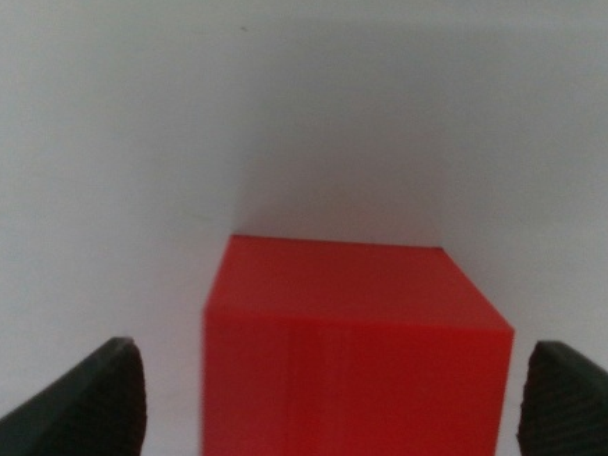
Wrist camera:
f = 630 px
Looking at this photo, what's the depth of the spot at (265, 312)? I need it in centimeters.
roughly 10.4 centimeters

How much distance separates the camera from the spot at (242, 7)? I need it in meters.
roughly 0.134 meters

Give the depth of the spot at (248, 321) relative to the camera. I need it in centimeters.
roughly 10.4 centimeters

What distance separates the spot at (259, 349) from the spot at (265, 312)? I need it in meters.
roughly 0.006 meters

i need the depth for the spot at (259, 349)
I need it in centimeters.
roughly 10.5 centimeters

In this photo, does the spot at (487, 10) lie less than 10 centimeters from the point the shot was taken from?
no

